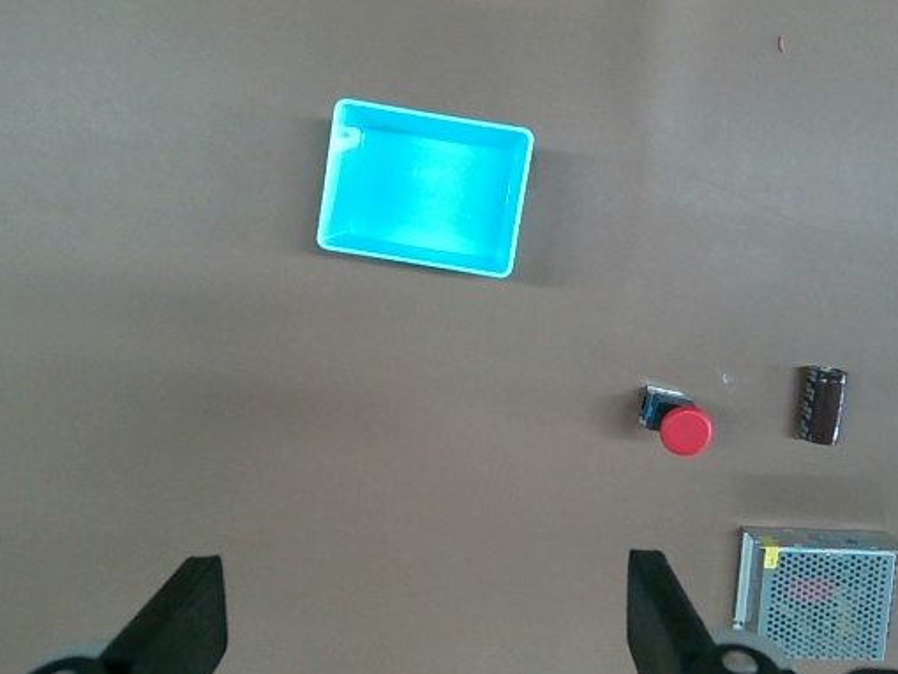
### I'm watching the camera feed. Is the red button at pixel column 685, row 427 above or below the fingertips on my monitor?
above

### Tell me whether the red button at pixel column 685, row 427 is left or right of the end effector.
right

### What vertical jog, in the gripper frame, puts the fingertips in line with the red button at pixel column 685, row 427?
5.5 cm down

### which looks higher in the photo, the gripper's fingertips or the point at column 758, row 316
the point at column 758, row 316

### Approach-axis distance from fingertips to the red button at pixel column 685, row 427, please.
34.2 cm

